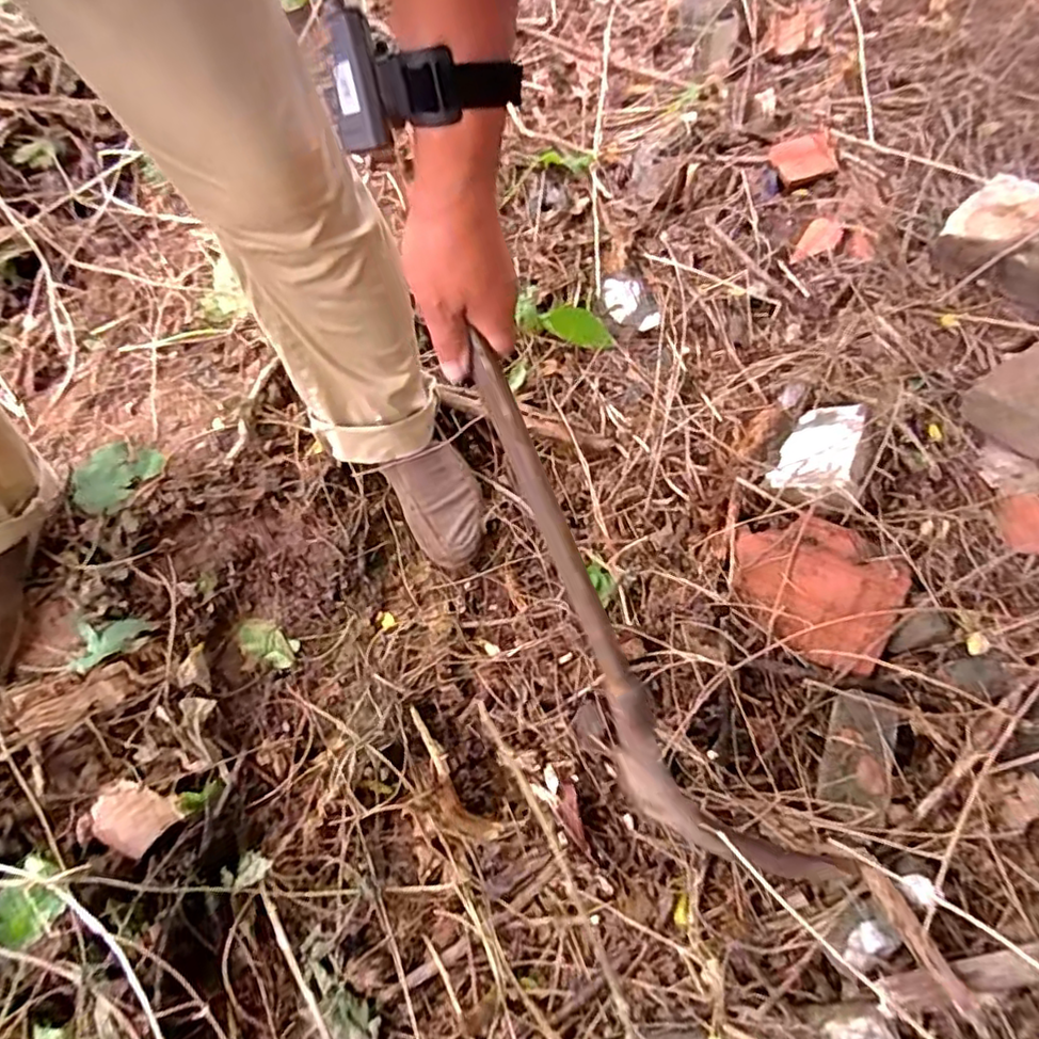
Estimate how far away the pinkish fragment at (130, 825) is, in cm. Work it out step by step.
Edge pixels: (99, 793), (161, 835)
Actual span: about 7.3 cm
Span in pixels = sqrt((161 - 99)^2 + (835 - 793)^2) = 75 px
Focal length: about 660 px
Distance = focal length * actual span / span in pixels = 660 * 7.3 / 75 = 64.2 cm
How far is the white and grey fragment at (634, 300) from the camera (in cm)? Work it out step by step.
Edge pixels: (602, 305), (657, 305)
Actual span: about 7.9 cm
Span in pixels = 657 - 602 = 55 px
Distance = focal length * actual span / span in pixels = 660 * 7.9 / 55 = 94.8 cm
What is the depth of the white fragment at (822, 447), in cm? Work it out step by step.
Edge pixels: (764, 476), (853, 476)
Actual span: about 10.0 cm
Span in pixels = 853 - 764 = 89 px
Distance = focal length * actual span / span in pixels = 660 * 10.0 / 89 = 74.2 cm
